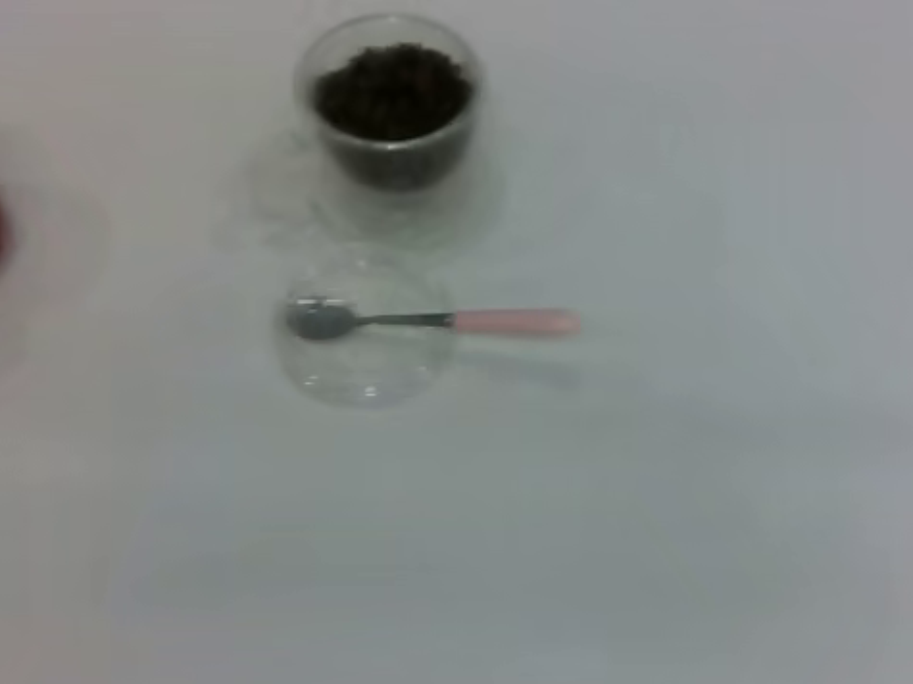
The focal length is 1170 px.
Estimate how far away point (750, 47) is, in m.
0.651
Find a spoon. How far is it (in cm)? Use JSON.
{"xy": [316, 317], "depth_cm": 56.4}
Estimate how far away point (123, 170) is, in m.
0.615
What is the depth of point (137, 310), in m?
0.571
